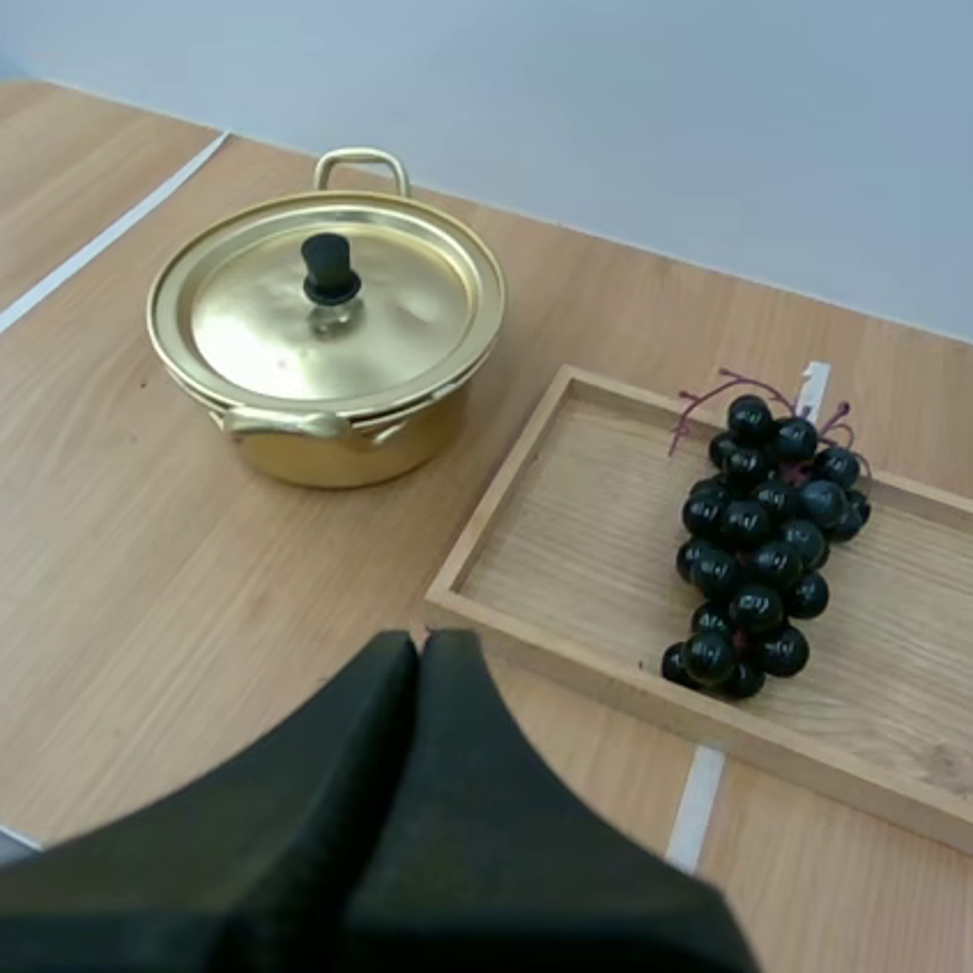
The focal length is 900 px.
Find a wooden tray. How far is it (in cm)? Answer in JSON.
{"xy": [925, 718], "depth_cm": 36.8}
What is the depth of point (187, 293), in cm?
43.2
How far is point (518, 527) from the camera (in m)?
0.423
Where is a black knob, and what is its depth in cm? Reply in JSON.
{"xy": [332, 284], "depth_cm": 41.6}
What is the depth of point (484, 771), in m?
0.079
